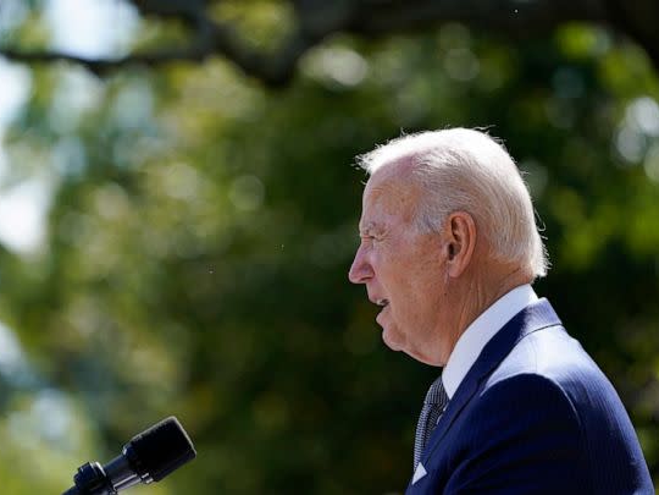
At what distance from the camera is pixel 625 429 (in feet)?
14.8

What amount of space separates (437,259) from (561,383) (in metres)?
0.62

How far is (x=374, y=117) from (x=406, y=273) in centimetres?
1952

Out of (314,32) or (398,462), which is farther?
(398,462)

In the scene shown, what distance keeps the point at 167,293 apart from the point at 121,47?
46.4 feet

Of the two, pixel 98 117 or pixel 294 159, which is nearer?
pixel 294 159

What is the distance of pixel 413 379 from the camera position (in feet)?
74.6

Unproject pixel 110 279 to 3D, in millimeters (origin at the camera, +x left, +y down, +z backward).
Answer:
(2484, 360, -30425)

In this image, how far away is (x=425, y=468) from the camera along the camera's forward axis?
4664mm

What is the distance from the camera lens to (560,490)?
4.23 metres

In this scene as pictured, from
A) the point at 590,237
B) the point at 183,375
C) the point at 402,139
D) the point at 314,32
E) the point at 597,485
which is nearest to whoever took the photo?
the point at 597,485

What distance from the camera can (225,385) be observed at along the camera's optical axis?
2669cm

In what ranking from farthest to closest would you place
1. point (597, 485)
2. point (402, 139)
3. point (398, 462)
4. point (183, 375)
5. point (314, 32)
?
point (183, 375)
point (398, 462)
point (314, 32)
point (402, 139)
point (597, 485)

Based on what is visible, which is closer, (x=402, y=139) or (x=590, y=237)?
(x=402, y=139)

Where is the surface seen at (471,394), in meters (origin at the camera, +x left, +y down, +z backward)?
(-0.24, 0.25, -4.60)

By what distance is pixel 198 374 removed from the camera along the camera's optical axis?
94.2 ft

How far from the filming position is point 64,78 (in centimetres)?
1796

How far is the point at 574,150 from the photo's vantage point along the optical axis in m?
21.6

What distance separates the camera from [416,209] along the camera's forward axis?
193 inches

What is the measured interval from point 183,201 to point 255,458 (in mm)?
3949

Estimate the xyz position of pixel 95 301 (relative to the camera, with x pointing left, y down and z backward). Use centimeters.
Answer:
(315, 72, -3613)

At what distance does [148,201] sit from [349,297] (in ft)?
25.2

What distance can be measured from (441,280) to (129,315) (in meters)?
27.2
